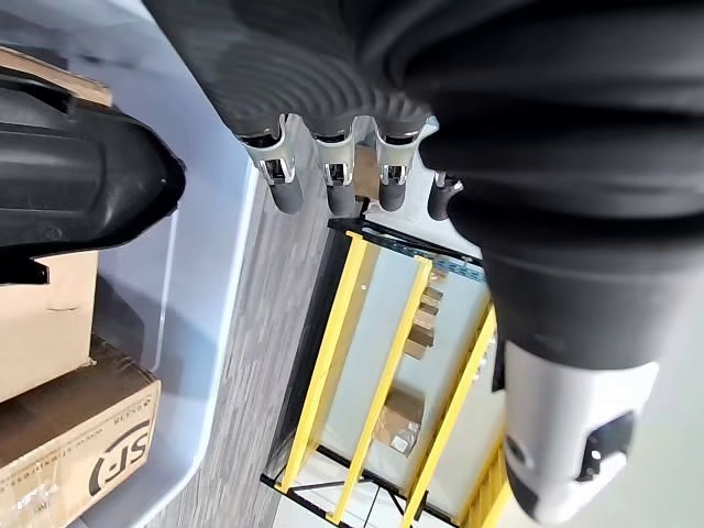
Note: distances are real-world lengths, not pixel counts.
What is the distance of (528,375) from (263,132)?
0.342ft

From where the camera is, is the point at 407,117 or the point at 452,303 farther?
the point at 452,303

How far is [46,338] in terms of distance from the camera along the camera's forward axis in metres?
0.29

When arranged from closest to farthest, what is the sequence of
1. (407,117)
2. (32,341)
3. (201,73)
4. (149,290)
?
(201,73) < (407,117) < (32,341) < (149,290)

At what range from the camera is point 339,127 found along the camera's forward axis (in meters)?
0.11

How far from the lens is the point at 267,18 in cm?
6.1

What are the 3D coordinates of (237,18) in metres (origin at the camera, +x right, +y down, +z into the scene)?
(-0.022, -0.048, 0.063)

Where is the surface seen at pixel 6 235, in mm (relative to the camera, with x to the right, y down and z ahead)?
(-228, -31, 221)

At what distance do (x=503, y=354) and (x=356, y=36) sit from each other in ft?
0.22

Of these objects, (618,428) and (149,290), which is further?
(149,290)

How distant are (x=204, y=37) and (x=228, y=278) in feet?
0.98

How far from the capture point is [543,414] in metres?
0.06

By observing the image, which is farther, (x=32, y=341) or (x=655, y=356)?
(x=32, y=341)

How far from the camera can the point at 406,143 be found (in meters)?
0.14

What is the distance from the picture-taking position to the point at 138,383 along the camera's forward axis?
0.35 metres

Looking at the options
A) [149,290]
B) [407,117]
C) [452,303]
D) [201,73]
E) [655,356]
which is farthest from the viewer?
[452,303]

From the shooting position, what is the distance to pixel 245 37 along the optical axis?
67mm

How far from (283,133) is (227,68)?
0.05 m

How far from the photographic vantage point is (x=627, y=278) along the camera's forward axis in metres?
0.05

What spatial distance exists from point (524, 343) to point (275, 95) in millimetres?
81

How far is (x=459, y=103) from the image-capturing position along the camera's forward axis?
55 millimetres

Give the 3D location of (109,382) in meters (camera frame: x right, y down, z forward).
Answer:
(-0.243, 0.096, 0.337)

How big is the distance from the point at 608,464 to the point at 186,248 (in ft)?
1.19
